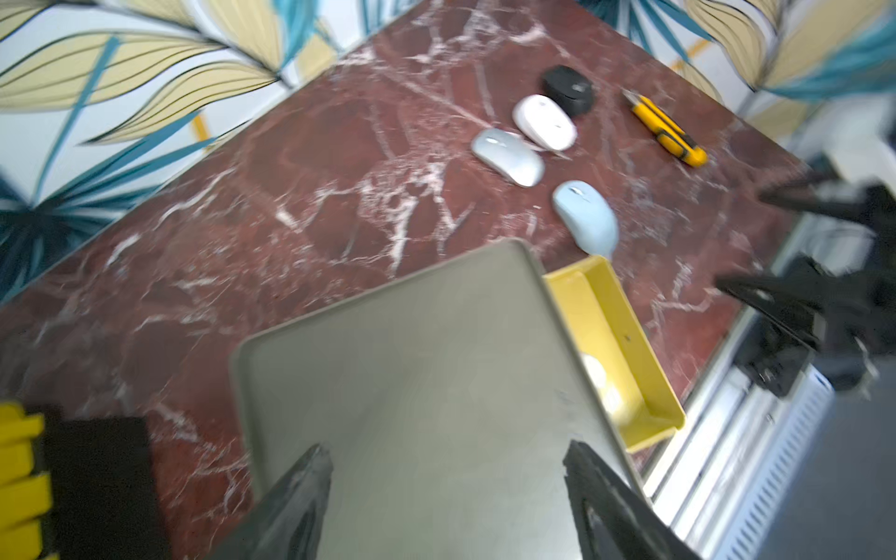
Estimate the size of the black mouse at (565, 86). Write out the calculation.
Physical size: about 9.3 cm
Edges: (547, 70), (590, 108)
Size in the image = sqrt((590 - 547)^2 + (108 - 70)^2) = 57 px
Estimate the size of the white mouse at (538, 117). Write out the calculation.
Physical size: about 10.1 cm
Edges: (521, 100), (568, 147)
Size in the image = sqrt((568 - 521)^2 + (147 - 100)^2) = 66 px
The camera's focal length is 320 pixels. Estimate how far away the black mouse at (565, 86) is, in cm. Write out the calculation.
Depth = focal length * physical size / size in the image = 320 * 9.3 / 57 = 52.2 cm
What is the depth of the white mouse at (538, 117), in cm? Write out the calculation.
Depth = focal length * physical size / size in the image = 320 * 10.1 / 66 = 49.0 cm
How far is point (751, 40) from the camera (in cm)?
50.8
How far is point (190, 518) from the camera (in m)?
0.345
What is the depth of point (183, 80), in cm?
41.6
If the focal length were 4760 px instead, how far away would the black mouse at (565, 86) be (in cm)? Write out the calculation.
Depth = focal length * physical size / size in the image = 4760 * 9.3 / 57 = 776.6 cm
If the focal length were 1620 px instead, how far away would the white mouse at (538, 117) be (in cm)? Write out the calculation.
Depth = focal length * physical size / size in the image = 1620 * 10.1 / 66 = 247.9 cm
